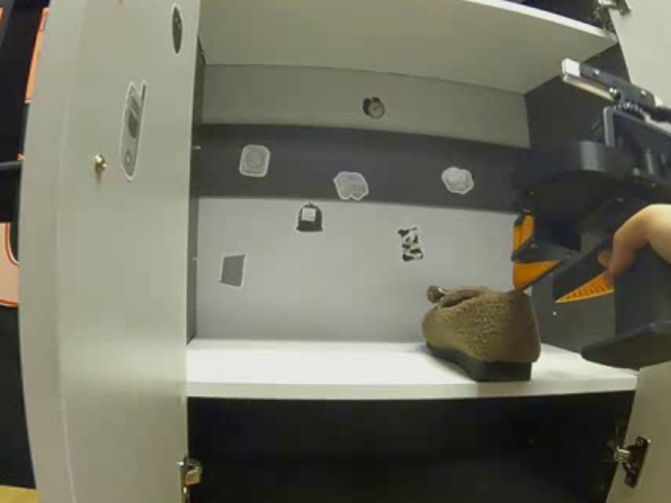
The surface at (x=314, y=213) vs the surface at (x=171, y=423): is the first one nearer the camera?
Answer:
Nope.
How far from the surface at (x=54, y=204) is the surface at (x=226, y=285)? (Unit: m)
Answer:
0.552 m.
For this image, determine the depth of the surface at (x=226, y=285). (Unit: m)
Answer:
0.696 m.
depth from camera for the surface at (x=654, y=428)
(Unit: m)
Answer:
0.425 m.
Ranking the surface at (x=54, y=204) and the surface at (x=565, y=0) by distance from the camera, which comes out farther?
Answer:
The surface at (x=565, y=0).
Depth estimate for the surface at (x=39, y=77), please. (Unit: m)
Answer:
0.154 m.
